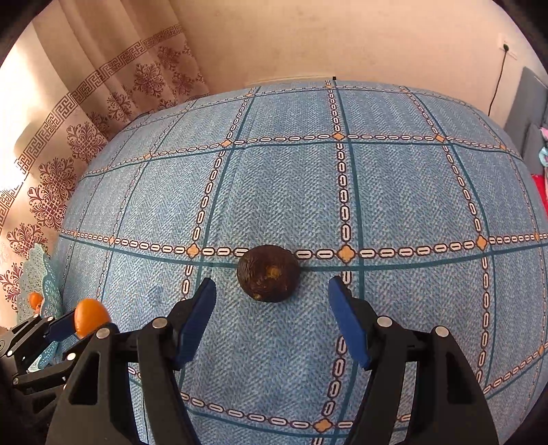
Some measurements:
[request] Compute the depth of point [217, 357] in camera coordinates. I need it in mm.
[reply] Roughly 132 millimetres.
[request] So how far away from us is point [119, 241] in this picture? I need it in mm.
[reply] Roughly 196 millimetres.
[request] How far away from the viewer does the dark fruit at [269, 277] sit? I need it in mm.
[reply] Roughly 130 millimetres.
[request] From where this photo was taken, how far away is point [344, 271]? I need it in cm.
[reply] Roughly 14.0 centimetres.
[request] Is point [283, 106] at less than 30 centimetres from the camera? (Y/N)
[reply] Y.
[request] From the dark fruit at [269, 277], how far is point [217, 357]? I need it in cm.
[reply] Roughly 7.6 centimetres.
